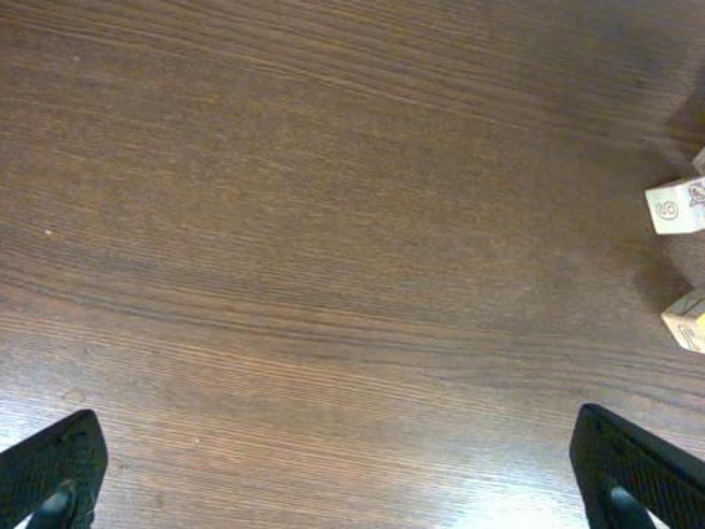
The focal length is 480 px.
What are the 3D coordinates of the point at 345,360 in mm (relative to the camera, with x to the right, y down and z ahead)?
(-4, 62, 307)

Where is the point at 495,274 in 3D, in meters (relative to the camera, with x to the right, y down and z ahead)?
(0.094, 0.006, 0.315)

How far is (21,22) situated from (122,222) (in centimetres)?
13.8

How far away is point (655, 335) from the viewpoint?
325mm

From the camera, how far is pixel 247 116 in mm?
300

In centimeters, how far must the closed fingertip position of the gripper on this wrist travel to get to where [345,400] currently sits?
21.9

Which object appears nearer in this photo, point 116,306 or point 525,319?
point 116,306

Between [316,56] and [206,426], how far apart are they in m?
0.25

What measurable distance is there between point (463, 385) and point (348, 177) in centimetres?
15.5

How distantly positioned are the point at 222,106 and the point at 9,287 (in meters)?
0.17

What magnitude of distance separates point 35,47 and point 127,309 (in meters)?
0.17

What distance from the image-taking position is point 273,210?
302 millimetres

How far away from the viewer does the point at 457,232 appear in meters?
0.31

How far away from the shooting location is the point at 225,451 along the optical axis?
30.1 cm

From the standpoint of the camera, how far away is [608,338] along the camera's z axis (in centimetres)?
32.2

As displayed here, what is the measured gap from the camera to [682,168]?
0.32m

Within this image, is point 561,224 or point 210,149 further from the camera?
point 561,224

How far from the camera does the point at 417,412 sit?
0.31 m

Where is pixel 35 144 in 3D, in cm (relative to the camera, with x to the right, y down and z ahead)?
(-19.6, -7.4, 28.9)

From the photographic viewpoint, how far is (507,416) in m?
0.32

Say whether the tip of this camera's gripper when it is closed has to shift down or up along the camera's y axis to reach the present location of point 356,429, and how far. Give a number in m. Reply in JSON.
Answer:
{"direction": "down", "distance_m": 0.073}

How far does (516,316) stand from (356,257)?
113 mm

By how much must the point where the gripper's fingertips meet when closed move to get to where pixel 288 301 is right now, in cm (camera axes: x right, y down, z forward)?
(-3.8, -1.0, 20.8)

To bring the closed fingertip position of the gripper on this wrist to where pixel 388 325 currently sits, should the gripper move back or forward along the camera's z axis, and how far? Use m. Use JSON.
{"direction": "forward", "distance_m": 0.214}
